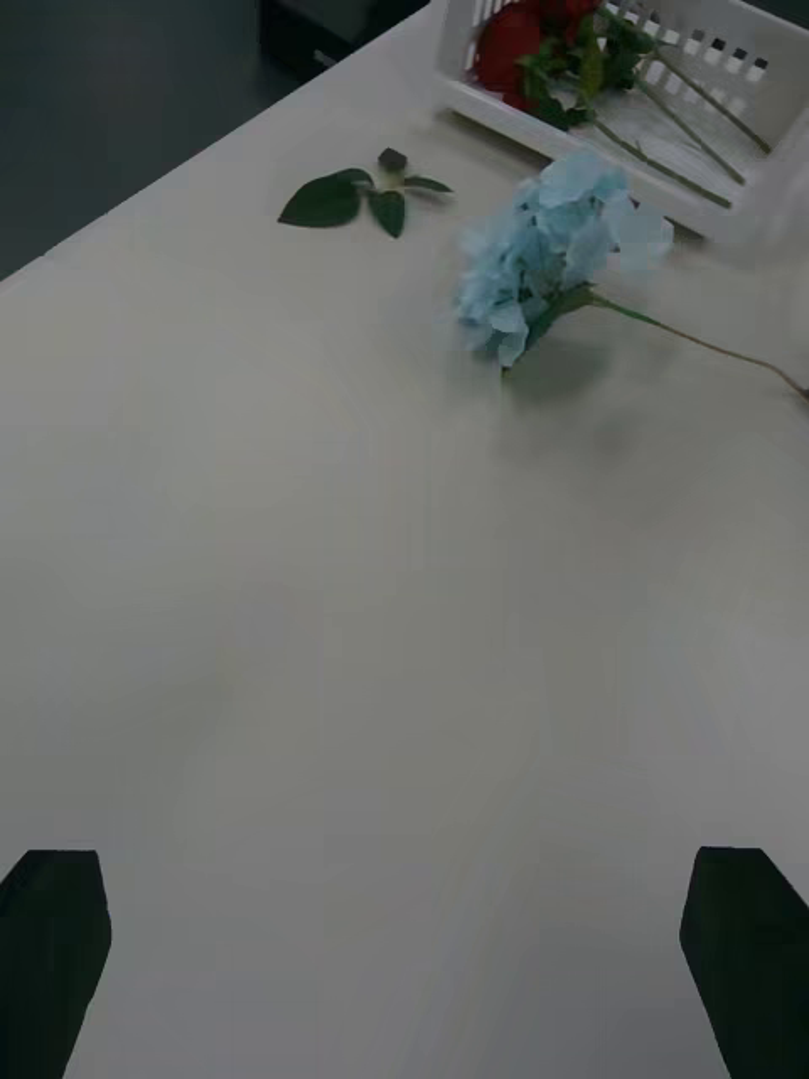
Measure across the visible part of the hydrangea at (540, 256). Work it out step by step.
Actual size: about 13.9 cm
Edges: (459, 316), (627, 195)
Apparent size = sqrt((627 - 459)^2 + (316 - 195)^2) = 207 px
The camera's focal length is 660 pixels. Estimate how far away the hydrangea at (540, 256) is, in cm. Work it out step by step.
Depth = focal length * actual size / apparent size = 660 * 13.9 / 207 = 44.3 cm
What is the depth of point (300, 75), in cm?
212.0
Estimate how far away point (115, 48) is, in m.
2.10
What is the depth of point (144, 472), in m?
0.39
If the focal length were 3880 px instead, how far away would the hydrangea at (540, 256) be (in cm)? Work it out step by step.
Depth = focal length * actual size / apparent size = 3880 * 13.9 / 207 = 260.5 cm
